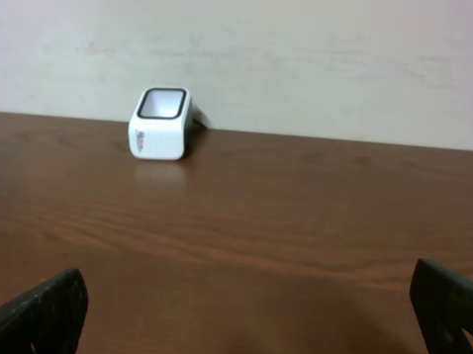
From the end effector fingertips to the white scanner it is 41.4 centimeters.
